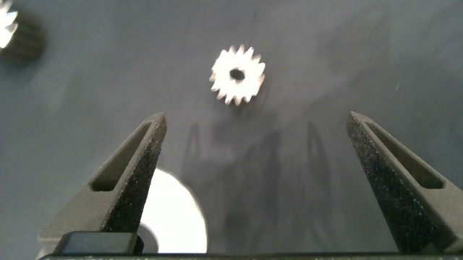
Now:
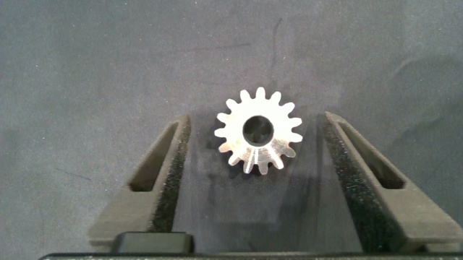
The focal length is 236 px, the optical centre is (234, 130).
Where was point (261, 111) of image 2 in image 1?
[238, 63]
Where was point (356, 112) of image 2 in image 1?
[303, 73]
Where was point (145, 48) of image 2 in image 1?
[167, 26]
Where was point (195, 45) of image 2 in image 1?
[201, 26]
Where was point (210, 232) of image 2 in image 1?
[204, 150]
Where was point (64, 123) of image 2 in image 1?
[109, 74]
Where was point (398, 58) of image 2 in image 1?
[332, 40]
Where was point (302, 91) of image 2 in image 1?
[268, 58]
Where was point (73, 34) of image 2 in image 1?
[119, 14]
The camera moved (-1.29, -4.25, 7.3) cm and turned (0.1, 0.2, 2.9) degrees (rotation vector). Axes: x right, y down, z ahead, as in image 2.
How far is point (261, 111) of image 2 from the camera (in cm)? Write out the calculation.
In image 1: (238, 63)
Lens distortion: small
With the camera's turn undone = (238, 63) rotated by (-0.1, -0.2, -2.9) degrees = (234, 63)
Shift in y = 63 - 111 = -48 px
Pixels from centre = 63 - 130 = -67 px
Depth = (focal length × move down - pixels from centre × move ahead) / shift = (236 × (-4.25) - (-67) × 7.3) / (-48) = (-1003 - (-489.1)) / (-48) = -513.9 / (-48) = 10.7 cm
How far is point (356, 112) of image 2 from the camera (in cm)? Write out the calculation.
In image 1: (303, 73)
Lens distortion: small
With the camera's turn undone = (303, 73) rotated by (-0.1, -0.2, -2.9) degrees = (299, 70)
Shift in x = 299 - 356 = -57 px
Pixels from centre = 299 - 234 = 65 px
Depth = (focal length × move right - pixels from centre × move ahead) / shift = (236 × (-1.29) - 65 × 7.3) / (-57) = (-304.44 - 474.5) / (-57) = -778.94 / (-57) = 13.7 cm
